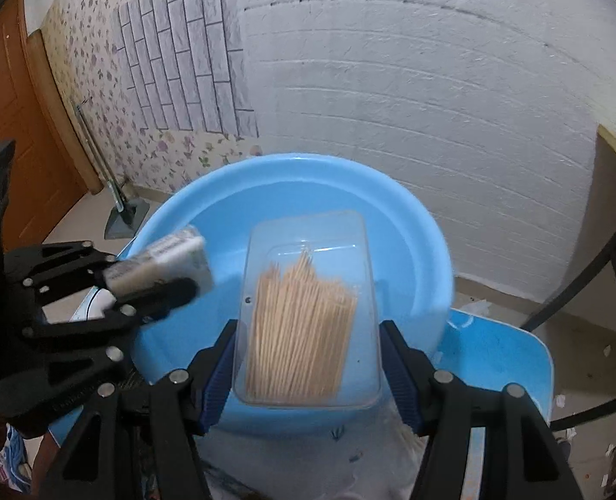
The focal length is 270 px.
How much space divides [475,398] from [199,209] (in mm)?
267

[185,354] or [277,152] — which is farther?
[277,152]

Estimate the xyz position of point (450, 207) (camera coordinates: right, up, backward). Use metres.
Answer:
(0.384, 0.118, -0.637)

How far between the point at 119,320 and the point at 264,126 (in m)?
0.722

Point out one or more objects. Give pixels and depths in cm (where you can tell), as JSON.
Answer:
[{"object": "basin", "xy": [422, 266], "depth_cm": 18.2}, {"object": "clear box", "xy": [310, 309]}, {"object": "blue table", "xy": [508, 352], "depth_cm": 20.1}]

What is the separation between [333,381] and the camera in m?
0.099

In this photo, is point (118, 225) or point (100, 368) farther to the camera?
point (118, 225)

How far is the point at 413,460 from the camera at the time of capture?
152mm

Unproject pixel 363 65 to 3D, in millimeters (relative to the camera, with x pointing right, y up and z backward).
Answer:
(119, 405, -468)

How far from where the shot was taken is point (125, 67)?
2.196 feet

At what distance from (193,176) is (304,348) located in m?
1.097

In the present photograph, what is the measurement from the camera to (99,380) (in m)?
0.072

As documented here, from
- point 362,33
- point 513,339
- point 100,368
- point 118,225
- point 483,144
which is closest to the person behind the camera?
point 100,368

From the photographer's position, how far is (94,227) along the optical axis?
1.249 metres

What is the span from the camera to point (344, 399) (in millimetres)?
94

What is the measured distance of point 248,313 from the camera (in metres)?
0.119

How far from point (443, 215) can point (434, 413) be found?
2.342ft

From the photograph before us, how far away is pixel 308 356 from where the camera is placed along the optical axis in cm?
10.7
